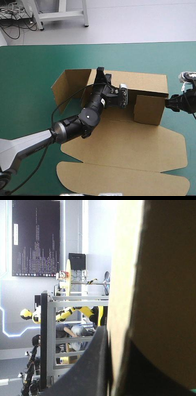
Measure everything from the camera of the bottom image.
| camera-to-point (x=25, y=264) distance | 15.4 ft |
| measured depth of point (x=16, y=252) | 15.2 ft |
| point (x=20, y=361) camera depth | 14.6 ft |
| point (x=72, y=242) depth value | 15.7 ft |
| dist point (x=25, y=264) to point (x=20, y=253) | 0.9 ft |
